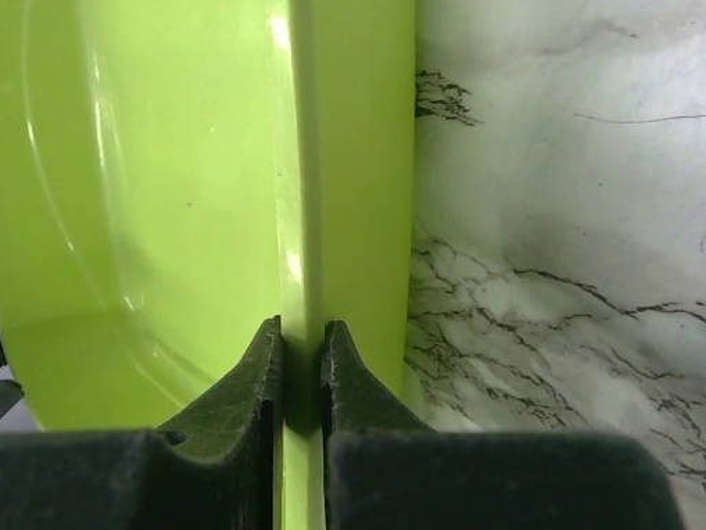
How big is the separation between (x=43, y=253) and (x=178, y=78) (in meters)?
0.15

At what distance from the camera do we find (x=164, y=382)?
320 mm

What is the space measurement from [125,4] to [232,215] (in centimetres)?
13.0

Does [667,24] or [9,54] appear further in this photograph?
[9,54]

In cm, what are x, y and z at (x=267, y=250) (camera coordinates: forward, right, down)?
(23.5, -3.7, -0.6)

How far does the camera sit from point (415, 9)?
6.78 inches

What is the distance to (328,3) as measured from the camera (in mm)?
125

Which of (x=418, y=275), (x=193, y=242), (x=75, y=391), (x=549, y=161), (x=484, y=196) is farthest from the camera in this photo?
(x=75, y=391)

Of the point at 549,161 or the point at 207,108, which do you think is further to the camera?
the point at 207,108

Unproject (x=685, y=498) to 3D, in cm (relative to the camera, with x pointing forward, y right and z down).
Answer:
(13.7, 8.3, 5.8)

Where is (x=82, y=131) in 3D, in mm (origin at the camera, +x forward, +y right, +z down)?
(324, -165, -82)

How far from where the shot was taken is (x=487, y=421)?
0.625 feet

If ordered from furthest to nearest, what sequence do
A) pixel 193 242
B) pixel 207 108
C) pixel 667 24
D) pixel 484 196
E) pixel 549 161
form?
pixel 193 242 > pixel 207 108 > pixel 484 196 > pixel 549 161 > pixel 667 24

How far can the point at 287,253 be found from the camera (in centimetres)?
12.2

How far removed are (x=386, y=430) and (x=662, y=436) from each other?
9.8cm

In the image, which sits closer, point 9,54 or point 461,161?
point 461,161

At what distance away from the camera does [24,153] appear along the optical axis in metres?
0.31

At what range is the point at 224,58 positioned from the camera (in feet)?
0.74

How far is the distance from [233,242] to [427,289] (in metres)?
0.10

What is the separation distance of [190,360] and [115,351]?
0.06 m

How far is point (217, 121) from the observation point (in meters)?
0.24

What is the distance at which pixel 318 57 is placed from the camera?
4.68 inches
